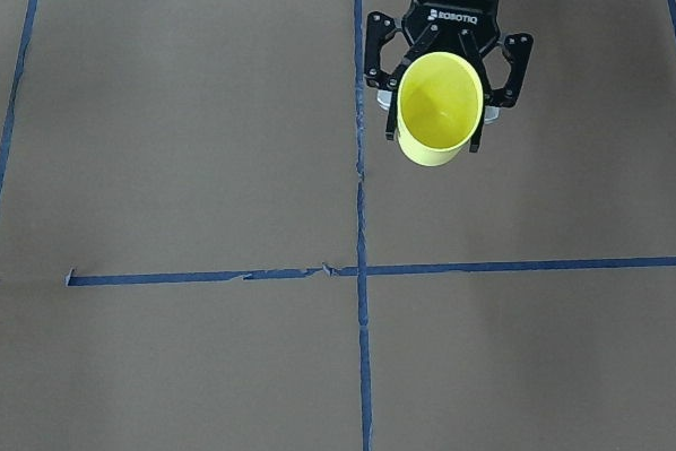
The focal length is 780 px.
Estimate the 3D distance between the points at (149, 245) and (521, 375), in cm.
41.7
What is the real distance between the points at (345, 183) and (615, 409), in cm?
37.2
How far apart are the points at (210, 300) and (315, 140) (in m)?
0.213
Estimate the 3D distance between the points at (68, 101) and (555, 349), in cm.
61.5
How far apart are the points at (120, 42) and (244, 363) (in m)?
0.420
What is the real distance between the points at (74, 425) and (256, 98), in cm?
39.5
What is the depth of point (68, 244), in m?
0.835
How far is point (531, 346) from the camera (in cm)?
80.9
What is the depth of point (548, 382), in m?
0.796
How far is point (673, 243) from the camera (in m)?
0.863
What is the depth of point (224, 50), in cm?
93.7
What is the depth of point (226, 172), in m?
0.878
